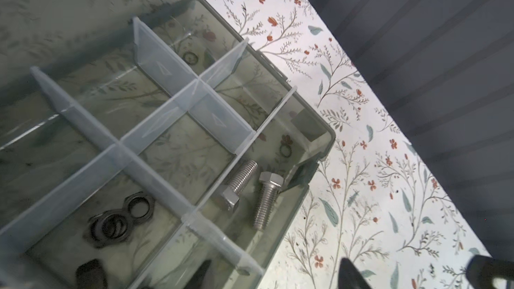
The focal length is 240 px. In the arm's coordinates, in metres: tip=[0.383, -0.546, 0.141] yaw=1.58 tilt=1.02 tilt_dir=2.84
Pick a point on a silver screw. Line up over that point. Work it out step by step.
Silver screw: at (272, 181)
Where the gripper would land: (205, 272)
Error right in the picture: about 0.046 m
Error up in the picture: about 0.071 m
Picture right, in the arm's axes = (cos(yaw), sin(yaw)) = (cos(1.58), sin(1.58)) = (-0.009, 1.000)
Picture up, in the arm's axes = (-sin(yaw), cos(yaw)) = (-1.000, -0.009)
Move = error right * picture right + error up * picture up = 0.046 * (-0.009, 1.000) + 0.071 * (-1.000, -0.009) = (-0.071, 0.045) m
Target = tip + move = (0.383, -0.546) + (-0.071, 0.045) = (0.312, -0.501) m
Distance to move = sqrt((-0.071)^2 + 0.045^2) = 0.084 m
Lined up to begin with (within 0.02 m)? 0.084 >= 0.02, so no
